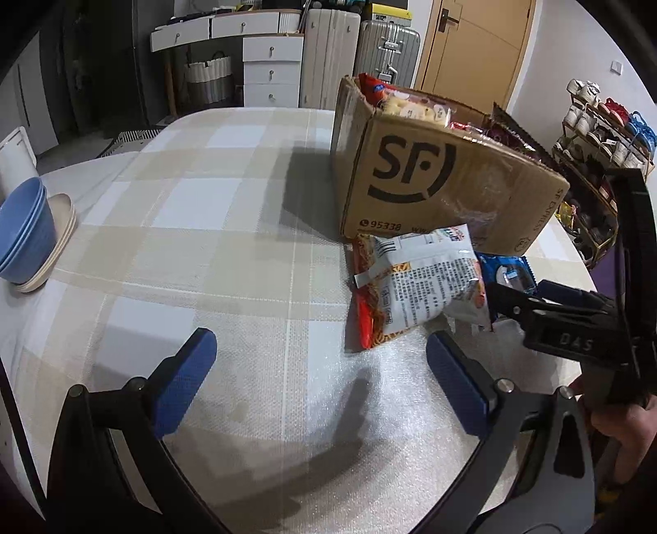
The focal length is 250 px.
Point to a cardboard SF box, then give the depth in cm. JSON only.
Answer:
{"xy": [435, 181], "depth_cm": 17.2}

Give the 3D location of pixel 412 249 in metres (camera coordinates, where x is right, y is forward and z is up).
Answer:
(0.061, 0.164, 0.008)

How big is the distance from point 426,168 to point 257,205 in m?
0.168

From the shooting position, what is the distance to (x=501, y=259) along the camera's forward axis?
0.205 meters

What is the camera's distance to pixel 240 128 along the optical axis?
0.385 meters

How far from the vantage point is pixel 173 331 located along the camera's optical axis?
0.155 m

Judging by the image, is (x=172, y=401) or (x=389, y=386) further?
(x=389, y=386)

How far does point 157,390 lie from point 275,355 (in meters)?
0.101

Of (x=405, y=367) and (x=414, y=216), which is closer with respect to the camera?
(x=405, y=367)

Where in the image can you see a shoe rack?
[600, 123]

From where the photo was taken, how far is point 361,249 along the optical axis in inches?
8.02

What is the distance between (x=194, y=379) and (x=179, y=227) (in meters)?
0.185

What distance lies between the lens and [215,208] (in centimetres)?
24.3

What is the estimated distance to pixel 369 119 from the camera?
141 millimetres

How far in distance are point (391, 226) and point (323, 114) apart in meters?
0.378

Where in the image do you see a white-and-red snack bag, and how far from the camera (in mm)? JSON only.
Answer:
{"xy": [415, 288], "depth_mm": 154}

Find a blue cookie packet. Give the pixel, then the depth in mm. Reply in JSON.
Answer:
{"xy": [507, 273], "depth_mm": 193}

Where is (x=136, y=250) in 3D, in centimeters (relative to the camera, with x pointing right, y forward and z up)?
(-18.1, 19.7, 1.1)

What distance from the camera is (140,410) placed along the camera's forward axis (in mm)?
49

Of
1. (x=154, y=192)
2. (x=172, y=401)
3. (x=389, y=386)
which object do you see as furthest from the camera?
(x=154, y=192)

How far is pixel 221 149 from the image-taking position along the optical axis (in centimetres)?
33.0

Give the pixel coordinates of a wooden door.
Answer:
[481, 45]
